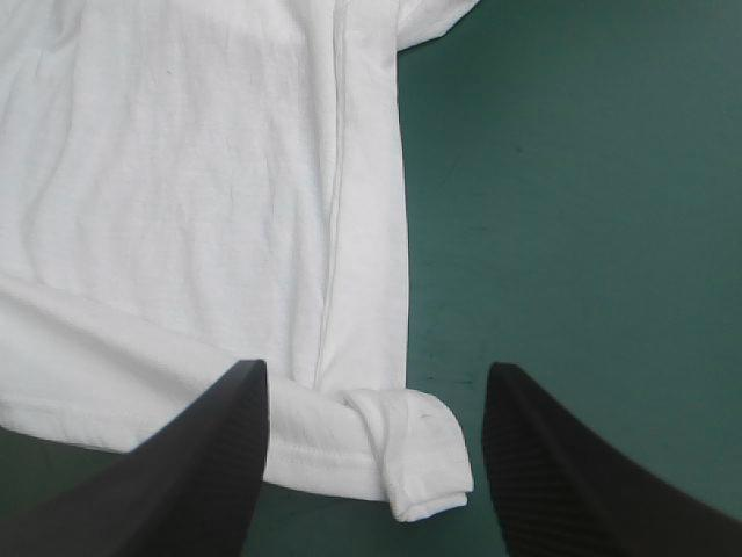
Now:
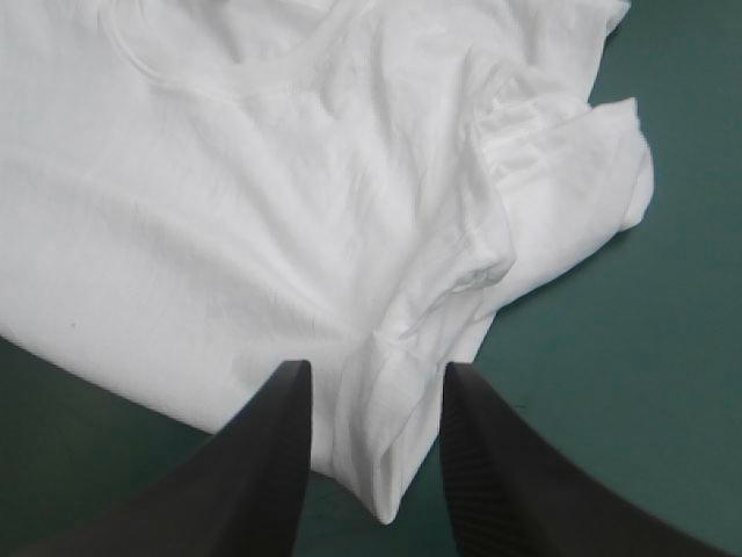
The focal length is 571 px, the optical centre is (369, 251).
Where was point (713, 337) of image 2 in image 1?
[634, 311]
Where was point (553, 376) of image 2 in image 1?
[495, 356]
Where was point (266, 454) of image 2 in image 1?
on the gripper
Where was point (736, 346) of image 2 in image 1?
[655, 318]
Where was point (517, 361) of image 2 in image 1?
[463, 344]
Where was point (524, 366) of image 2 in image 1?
[469, 348]
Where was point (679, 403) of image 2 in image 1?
[607, 372]
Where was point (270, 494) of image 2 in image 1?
on the gripper
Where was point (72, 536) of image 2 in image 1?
on the gripper
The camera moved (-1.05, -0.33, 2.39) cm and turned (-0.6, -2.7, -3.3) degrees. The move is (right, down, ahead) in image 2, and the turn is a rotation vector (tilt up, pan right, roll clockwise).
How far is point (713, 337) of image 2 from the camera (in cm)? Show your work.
In image 1: (634, 311)
Lens distortion: small
With the camera's turn undone = (634, 311) rotated by (0.6, 2.7, 3.3) degrees = (663, 323)
Shift in x = 663 - 713 = -50 px
Pixels from centre = 663 - 369 = 294 px
Depth = (focal length * move right - pixels from centre * move ahead) / shift = (571 * (-1.05) - 294 * 2.39) / (-50) = (-599.55 - 702.66) / (-50) = -1302.21 / (-50) = 26.0 cm
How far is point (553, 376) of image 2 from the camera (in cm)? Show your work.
In image 1: (495, 356)
Lens distortion: small
With the camera's turn undone = (495, 356) rotated by (0.6, 2.7, 3.3) degrees = (517, 359)
Shift in x = 517 - 553 = -36 px
Pixels from centre = 517 - 369 = 148 px
Depth = (focal length * move right - pixels from centre * move ahead) / shift = (571 * (-1.05) - 148 * 2.39) / (-36) = (-599.55 - 353.72) / (-36) = -953.27 / (-36) = 26.5 cm
